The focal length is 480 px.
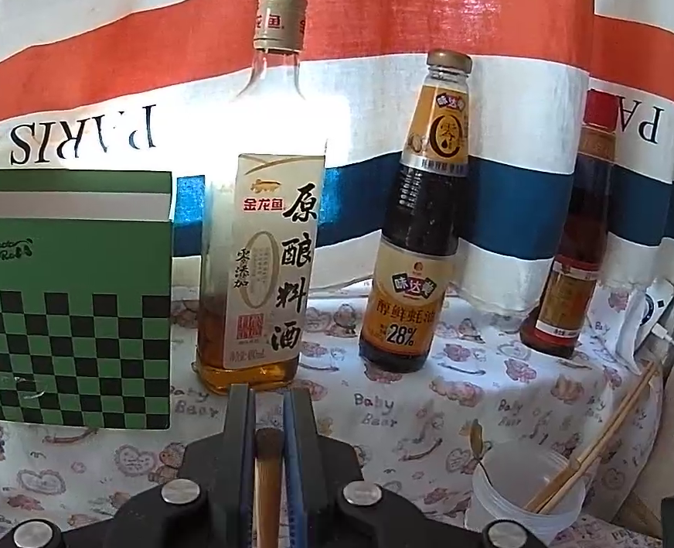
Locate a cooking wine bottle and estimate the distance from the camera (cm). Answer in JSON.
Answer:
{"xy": [257, 264], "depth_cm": 28.1}

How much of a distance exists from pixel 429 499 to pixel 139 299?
0.31 metres

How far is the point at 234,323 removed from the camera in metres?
0.29

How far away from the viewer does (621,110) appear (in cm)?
38.1

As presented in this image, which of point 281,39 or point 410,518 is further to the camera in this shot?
point 281,39

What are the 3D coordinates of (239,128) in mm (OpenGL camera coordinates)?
(-53, 82, -254)

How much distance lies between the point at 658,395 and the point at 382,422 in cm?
33.8

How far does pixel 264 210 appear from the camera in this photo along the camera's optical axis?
27.1 centimetres

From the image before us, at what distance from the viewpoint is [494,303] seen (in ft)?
1.15

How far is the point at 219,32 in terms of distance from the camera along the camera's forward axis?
27.5 centimetres

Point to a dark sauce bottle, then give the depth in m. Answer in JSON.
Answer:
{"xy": [420, 241], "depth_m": 0.340}

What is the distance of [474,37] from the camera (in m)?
0.31

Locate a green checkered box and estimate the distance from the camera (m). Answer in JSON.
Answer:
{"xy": [32, 309], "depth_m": 0.211}

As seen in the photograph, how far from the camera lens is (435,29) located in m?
0.32

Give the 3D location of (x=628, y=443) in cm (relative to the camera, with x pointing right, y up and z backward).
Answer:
(37.3, -20.4, -48.6)

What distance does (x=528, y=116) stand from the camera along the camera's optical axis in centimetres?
30.0

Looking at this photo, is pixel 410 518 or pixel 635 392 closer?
pixel 410 518

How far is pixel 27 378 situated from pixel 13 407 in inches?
1.10

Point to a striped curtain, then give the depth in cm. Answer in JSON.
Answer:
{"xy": [127, 16], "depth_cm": 27.3}

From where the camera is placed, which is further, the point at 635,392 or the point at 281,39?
the point at 635,392

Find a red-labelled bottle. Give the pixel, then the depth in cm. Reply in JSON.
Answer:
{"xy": [570, 264], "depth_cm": 41.1}
